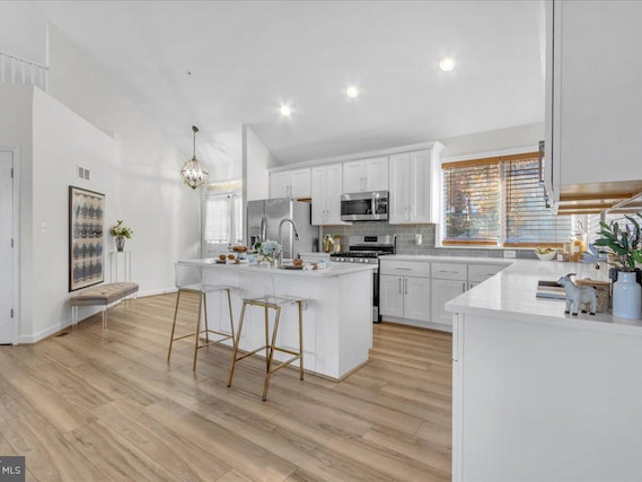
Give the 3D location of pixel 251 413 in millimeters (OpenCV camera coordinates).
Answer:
(-481, 1180, 2329)

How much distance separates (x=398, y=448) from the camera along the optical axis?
1981 millimetres

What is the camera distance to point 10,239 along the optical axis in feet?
12.5

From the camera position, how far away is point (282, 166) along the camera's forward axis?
20.4 feet

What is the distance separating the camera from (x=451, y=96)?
4300 mm

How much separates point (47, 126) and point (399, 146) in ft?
15.4

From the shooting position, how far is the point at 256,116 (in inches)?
223

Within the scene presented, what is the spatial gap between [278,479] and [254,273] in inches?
76.0

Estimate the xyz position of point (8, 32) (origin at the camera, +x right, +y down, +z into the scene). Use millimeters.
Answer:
(-4665, -3114, 4938)

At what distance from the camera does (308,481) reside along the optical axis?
5.60ft

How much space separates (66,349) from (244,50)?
418cm

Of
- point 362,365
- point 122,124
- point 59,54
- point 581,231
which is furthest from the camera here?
point 122,124

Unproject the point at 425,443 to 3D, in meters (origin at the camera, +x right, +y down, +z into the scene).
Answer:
(0.61, 1.19, 2.04)

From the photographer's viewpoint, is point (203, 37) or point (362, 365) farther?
point (203, 37)

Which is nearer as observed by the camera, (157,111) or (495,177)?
(495,177)

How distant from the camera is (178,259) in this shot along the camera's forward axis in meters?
7.25

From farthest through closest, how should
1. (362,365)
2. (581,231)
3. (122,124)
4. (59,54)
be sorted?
1. (122,124)
2. (59,54)
3. (581,231)
4. (362,365)

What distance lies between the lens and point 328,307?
2895mm

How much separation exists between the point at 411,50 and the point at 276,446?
4.01m

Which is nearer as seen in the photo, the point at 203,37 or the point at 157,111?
the point at 203,37

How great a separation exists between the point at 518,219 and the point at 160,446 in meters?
4.50

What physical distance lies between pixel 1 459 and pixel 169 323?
3010 millimetres

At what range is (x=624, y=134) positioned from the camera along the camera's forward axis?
3.46ft
